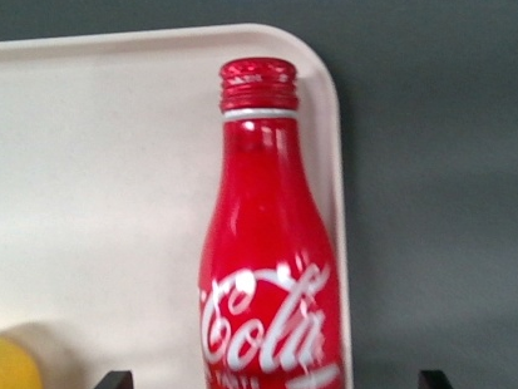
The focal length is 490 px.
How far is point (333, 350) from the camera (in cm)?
17.1
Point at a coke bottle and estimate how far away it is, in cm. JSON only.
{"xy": [269, 326], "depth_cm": 15.9}
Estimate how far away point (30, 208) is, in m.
0.21
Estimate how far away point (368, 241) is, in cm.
21.2
